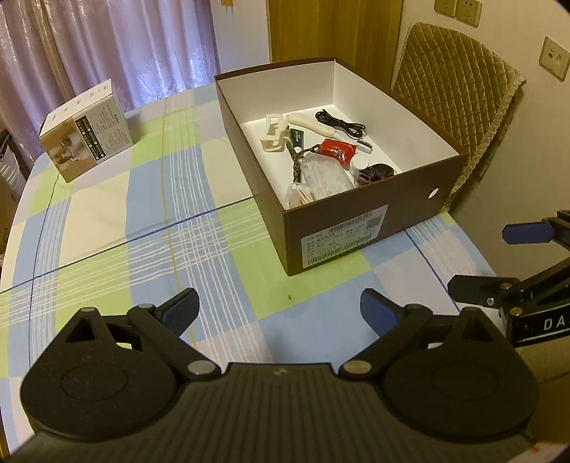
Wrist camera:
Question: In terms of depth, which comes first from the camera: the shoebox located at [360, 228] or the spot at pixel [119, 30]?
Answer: the shoebox located at [360, 228]

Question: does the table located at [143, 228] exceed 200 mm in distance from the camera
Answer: yes

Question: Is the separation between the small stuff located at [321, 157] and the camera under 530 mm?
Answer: yes

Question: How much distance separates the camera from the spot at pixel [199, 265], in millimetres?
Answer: about 322 mm

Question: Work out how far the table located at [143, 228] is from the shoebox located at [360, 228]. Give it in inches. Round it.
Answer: about 12 in

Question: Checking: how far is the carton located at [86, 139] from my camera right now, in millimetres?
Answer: about 409 mm

